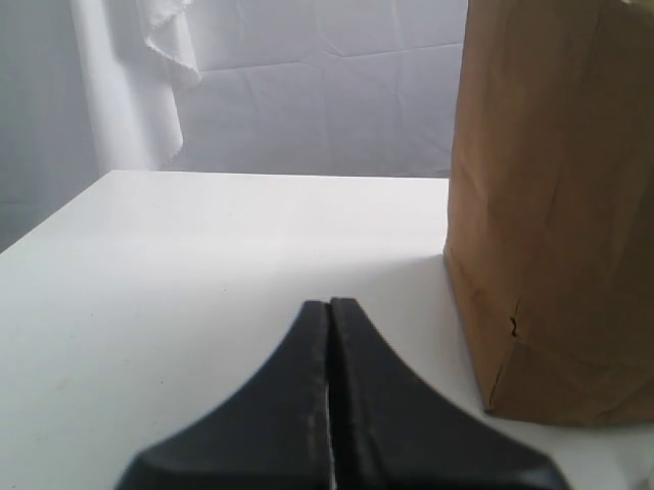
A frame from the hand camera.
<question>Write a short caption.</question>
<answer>A dark gripper reaches over a white table with a brown paper bag standing on the right.</answer>
<question>Does the point at x=215, y=349 or the point at x=571, y=109 sit farther from the camera?</question>
<answer>It's the point at x=215, y=349.</answer>
<question>how far away is the bag at x=557, y=204 from the camera in this shot
A rough figure will do.</question>
<answer>242 millimeters.</answer>
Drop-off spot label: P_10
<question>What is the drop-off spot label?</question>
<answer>P_10</answer>
<question>Does the point at x=222, y=298 fall at a range of less than 800 millimeters from the camera?</question>
<answer>yes</answer>
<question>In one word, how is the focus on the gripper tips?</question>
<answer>Blurry</answer>
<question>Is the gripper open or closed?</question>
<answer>Closed</answer>
